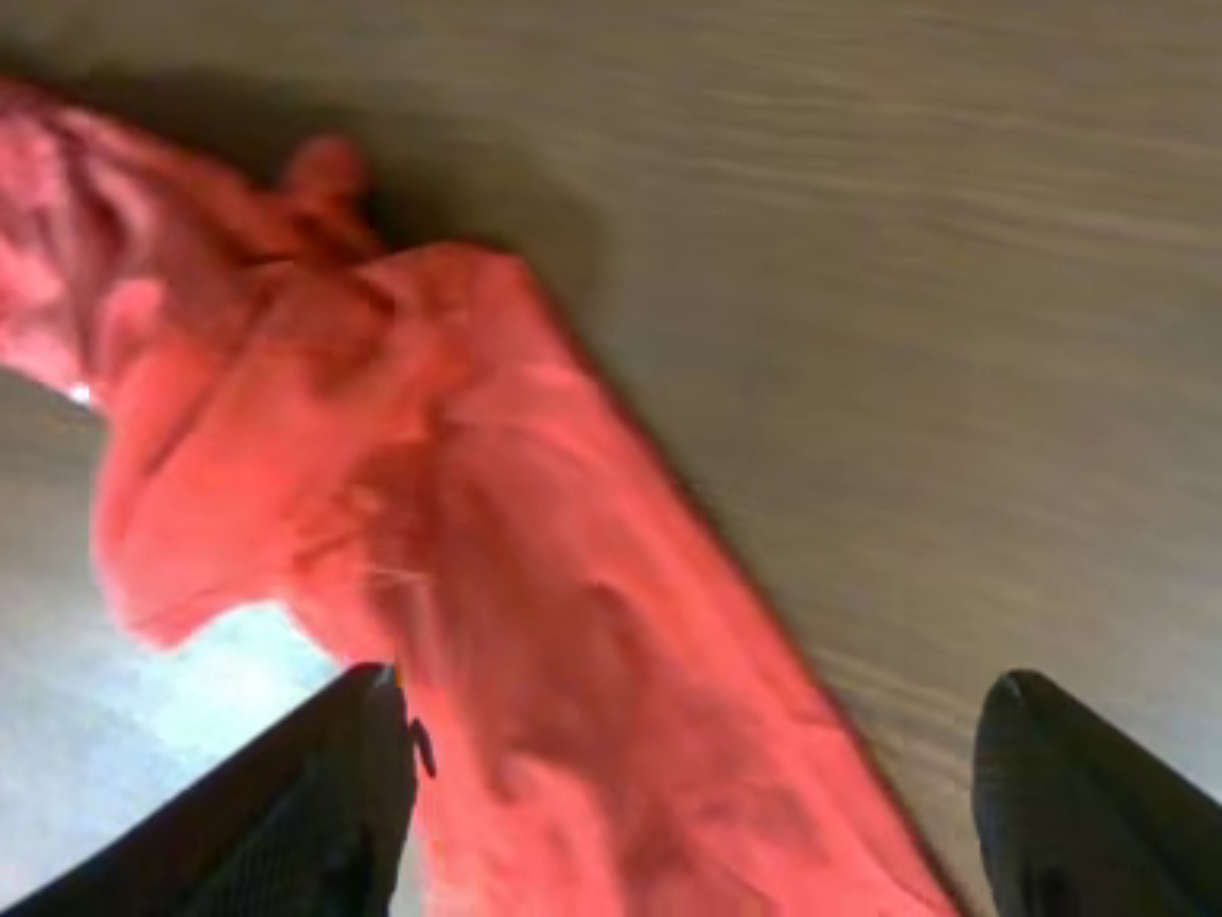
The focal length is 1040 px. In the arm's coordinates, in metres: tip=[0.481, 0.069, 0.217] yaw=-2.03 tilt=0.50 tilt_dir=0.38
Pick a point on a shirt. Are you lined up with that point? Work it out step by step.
Shirt: at (415, 504)
Going straight down, the gripper lands at: (987, 390)
Offset right in the picture ~ -0.185 m
Offset up in the picture ~ -0.047 m
Picture right, in the arm's axes = (cos(yaw), sin(yaw)) = (cos(-2.03), sin(-2.03)) = (-0.443, -0.896)
Picture up, in the arm's axes = (-sin(yaw), cos(yaw)) = (0.896, -0.443)
Move = offset right * picture right + offset up * picture up = -0.185 * (-0.443, -0.896) + (-0.047) * (0.896, -0.443) = (0.040, 0.187) m
New position = tip + move = (0.481, 0.069) + (0.040, 0.187) = (0.521, 0.256) m
Distance to move = sqrt(0.040**2 + 0.187**2) = 0.191 m
Lined up (within 0.02 m)? 0.191 >= 0.02, so no
